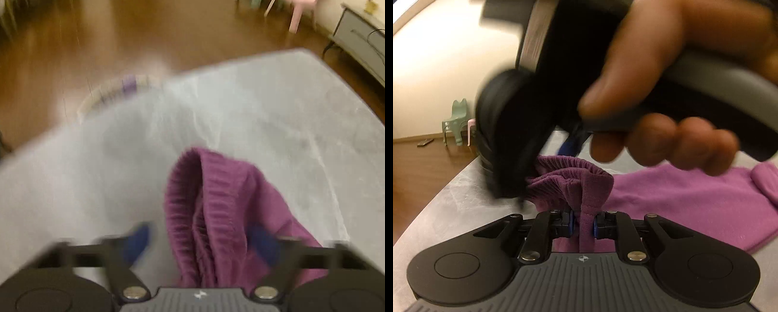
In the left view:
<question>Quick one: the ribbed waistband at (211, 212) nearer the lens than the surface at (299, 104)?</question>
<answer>yes</answer>
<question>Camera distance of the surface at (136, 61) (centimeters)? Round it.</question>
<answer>Roughly 143 centimeters.</answer>
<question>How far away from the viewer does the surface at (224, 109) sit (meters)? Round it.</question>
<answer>Somewhere near 0.35 meters.</answer>
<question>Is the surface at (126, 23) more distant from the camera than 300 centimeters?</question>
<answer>no</answer>
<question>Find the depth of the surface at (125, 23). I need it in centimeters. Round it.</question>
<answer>The camera is 182 centimeters from the surface at (125, 23).</answer>
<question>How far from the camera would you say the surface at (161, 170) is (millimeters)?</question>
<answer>It's roughly 286 millimeters from the lens.</answer>
